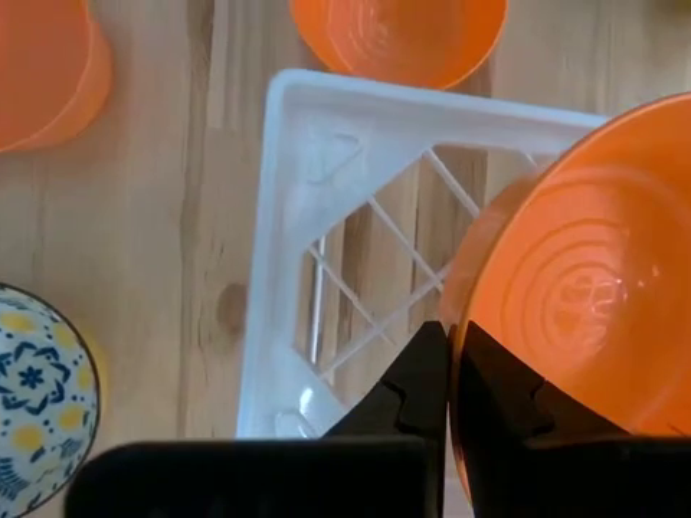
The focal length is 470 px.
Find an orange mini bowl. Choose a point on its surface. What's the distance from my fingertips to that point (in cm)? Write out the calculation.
Where the fingertips would meet: pixel (447, 339), depth ≈ 10.9 cm
Orange mini bowl: pixel (406, 42), depth ≈ 29.6 cm
Forward = object depth - fingertip depth = 29.6 - 10.9 = 18.7 cm
Right of the fingertips ≈ -0.8 cm
Down from the fingertips ≈ -15.8 cm
Distance = sqrt(forward^2 + right^2 + down^2) = sqrt(18.7^2 + (-0.8)^2 + (-15.8)^2) = 24.5 cm
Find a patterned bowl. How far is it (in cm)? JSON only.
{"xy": [19, 390], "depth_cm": 26.9}
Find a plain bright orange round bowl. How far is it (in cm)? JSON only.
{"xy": [655, 275], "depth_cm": 14.5}
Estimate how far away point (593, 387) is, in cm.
14.7
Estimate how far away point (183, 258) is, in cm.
28.6
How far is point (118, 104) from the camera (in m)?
0.280
